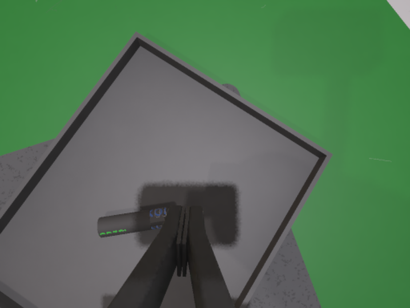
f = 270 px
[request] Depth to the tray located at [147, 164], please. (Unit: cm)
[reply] 21.2cm.
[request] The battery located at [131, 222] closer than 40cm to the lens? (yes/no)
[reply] Yes.
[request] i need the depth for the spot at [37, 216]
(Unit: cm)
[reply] 20.3cm.
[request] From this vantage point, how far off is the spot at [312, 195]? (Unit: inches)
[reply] 8.5in.
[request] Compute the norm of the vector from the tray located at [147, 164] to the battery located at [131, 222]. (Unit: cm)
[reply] 4.6cm.
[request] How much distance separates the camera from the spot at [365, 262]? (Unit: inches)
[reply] 8.3in.
